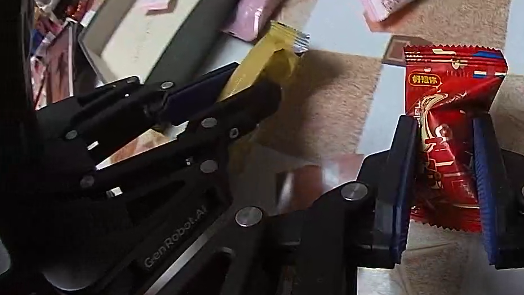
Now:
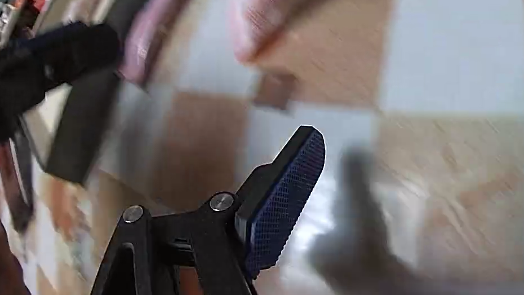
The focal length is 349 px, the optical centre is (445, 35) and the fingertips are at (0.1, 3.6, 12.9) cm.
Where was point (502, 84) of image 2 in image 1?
out of view
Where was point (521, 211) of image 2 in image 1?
out of view
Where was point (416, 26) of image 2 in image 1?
out of view
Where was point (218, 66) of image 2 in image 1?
[346, 31]
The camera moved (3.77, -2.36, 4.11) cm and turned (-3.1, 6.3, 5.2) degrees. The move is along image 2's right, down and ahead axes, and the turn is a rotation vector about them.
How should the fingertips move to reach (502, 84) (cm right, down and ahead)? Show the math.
In image 1: out of view, so can't triangulate
Depth by eye ≈ 13.9 cm
Right of the camera = (x - centre x) * depth / focal length = (502 - 445) * 13.9 / 349 = 2.3 cm
Down from the camera = (y - centre y) * depth / focal length = (84 - 35) * 13.9 / 349 = 2.0 cm
From the fingertips = (right, down, depth) - fingertips = (2.3, 2.0, 13.9) - (0.1, 3.6, 12.9) = (2.2, -1.6, 1.0) cm
Between the fingers? maybe
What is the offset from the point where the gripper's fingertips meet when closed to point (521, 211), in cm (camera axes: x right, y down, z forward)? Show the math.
In image 1: out of view, so can't triangulate
Depth by eye ≈ 11.2 cm
Right of the camera ≈ 2.7 cm
Down from the camera ≈ 6.3 cm
From the fingertips = (right, down, depth) - fingertips = (2.7, 6.3, 11.2) - (0.1, 3.6, 12.9) = (2.6, 2.7, -1.7) cm
Between the fingers? no
